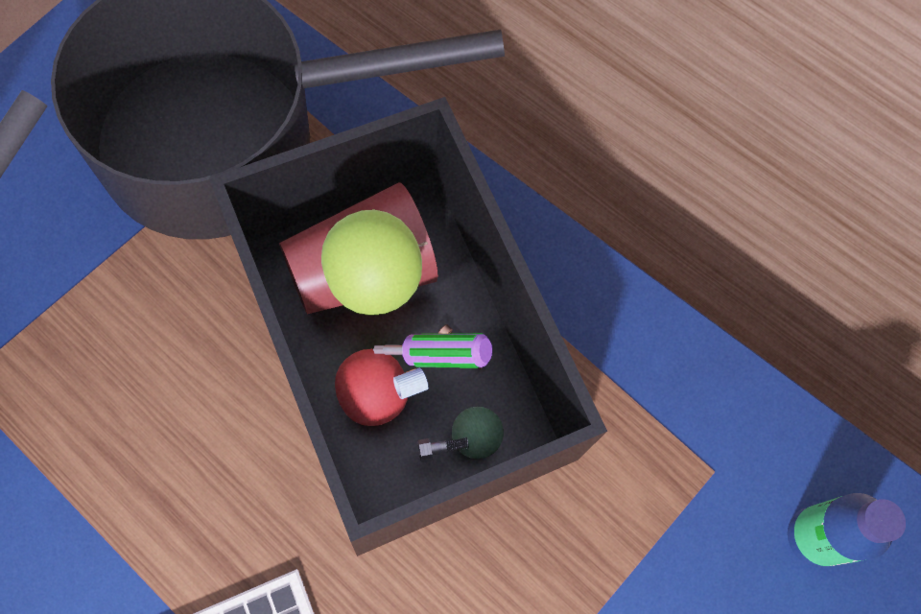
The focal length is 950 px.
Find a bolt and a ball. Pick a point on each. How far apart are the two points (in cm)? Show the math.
Bolt: pixel (439, 447), depth ≈ 75.5 cm
Ball: pixel (479, 432), depth ≈ 76.4 cm
Difference across the image ≈ 3.3 cm
Depth difference = 76.4 − 75.5 = 0.9 cm
Distance = √(difference across the image² + depth difference²) = √(3.3² + 0.9²) = 3.4 cm
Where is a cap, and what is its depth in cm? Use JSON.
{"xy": [411, 383], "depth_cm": 74.3}
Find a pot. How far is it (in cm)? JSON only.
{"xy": [202, 97], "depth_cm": 89.3}
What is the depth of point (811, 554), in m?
0.77
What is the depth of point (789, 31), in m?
0.72
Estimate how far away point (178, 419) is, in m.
0.80
